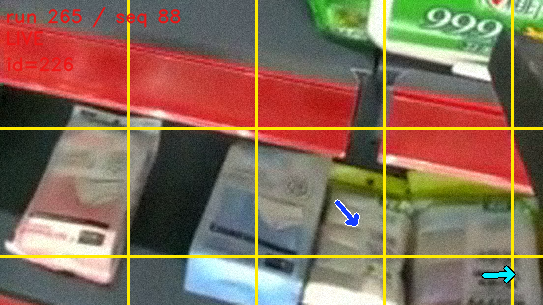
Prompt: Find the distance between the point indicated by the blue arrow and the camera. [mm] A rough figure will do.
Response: 735

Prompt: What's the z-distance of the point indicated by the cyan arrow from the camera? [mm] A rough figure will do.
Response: 669

